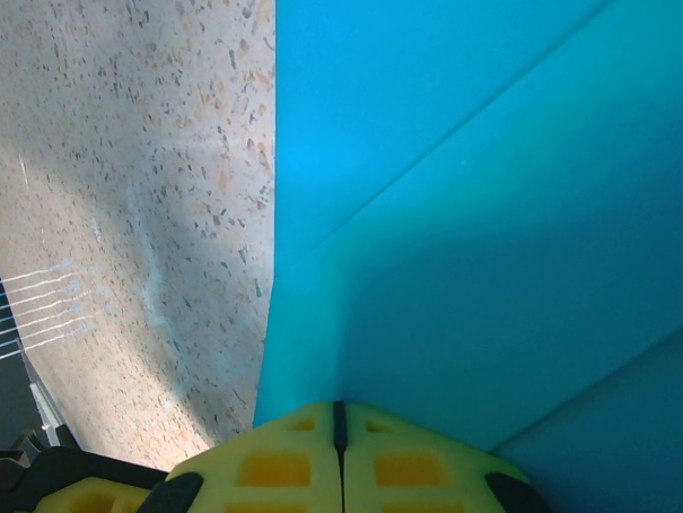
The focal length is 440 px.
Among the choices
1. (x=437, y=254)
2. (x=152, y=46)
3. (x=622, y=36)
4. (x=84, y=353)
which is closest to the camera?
(x=622, y=36)

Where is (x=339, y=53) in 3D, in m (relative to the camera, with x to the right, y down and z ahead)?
(0.000, -0.031, 0.067)

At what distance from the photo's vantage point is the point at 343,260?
3.11 inches

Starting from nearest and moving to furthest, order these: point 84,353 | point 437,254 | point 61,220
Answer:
1. point 437,254
2. point 61,220
3. point 84,353

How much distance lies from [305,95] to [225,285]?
0.060 metres

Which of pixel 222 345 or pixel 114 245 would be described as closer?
pixel 222 345

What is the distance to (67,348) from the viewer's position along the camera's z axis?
33.2 cm

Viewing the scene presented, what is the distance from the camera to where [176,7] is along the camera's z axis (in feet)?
0.319

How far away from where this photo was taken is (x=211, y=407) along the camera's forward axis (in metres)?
0.150

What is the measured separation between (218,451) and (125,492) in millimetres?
68

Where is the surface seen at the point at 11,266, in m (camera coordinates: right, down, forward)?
(-0.336, 0.010, 0.442)

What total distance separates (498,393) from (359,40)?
0.180 feet

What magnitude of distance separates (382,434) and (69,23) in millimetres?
162

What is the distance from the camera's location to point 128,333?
19.9cm

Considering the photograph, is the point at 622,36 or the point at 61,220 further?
the point at 61,220

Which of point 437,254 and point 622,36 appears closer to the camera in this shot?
point 622,36

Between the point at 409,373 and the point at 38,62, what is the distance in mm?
202

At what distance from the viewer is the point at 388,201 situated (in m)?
0.068

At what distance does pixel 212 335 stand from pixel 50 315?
29.7 cm

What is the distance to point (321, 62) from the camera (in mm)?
70

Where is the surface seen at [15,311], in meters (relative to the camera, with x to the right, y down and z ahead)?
(-0.409, 0.069, 0.543)

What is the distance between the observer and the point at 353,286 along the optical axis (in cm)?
7.9

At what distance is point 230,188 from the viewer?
0.102m
